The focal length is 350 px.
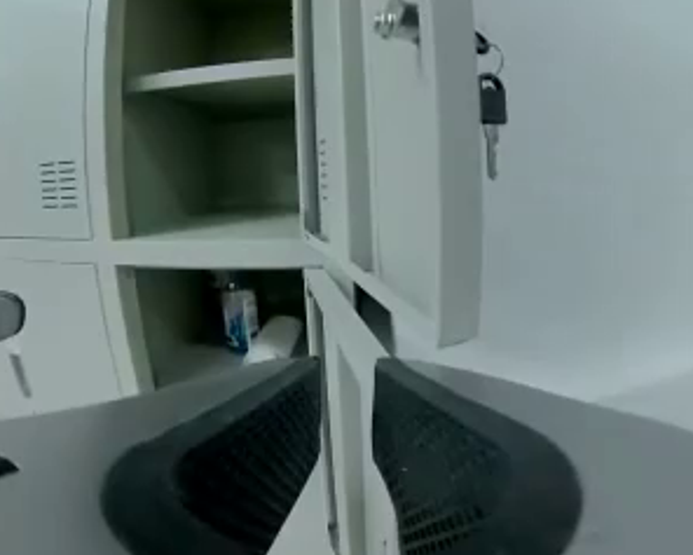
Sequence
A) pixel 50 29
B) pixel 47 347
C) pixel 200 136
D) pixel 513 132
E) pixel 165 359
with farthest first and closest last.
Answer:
pixel 200 136, pixel 165 359, pixel 47 347, pixel 50 29, pixel 513 132

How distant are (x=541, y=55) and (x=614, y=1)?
0.368 feet

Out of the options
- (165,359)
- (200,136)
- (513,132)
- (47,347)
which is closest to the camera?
(513,132)

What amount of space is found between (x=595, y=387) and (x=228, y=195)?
0.754 meters

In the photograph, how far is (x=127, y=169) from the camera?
418 mm

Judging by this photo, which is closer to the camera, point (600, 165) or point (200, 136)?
point (600, 165)

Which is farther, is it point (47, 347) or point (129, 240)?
point (47, 347)

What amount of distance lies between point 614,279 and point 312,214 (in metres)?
0.319

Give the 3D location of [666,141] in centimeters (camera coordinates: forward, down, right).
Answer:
(26.9, -11.9, 32.9)

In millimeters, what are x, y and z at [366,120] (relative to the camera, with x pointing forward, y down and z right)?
(205, -97, 12)

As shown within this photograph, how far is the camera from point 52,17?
30.4 cm

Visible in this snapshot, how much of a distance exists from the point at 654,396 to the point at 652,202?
0.761ft

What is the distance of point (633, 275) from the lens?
0.312 m

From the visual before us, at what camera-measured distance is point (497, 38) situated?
25.0cm

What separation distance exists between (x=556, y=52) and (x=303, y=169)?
0.901ft

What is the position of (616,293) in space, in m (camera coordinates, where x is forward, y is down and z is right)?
(0.318, 0.029, 0.275)

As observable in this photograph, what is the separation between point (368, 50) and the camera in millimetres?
185

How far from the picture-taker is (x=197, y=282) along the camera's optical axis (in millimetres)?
690

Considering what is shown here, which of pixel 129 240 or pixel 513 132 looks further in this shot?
pixel 129 240

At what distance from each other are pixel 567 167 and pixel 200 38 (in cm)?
70.5

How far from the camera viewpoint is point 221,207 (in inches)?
29.70

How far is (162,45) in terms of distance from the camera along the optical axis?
445 millimetres

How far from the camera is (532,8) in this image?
23.8 cm
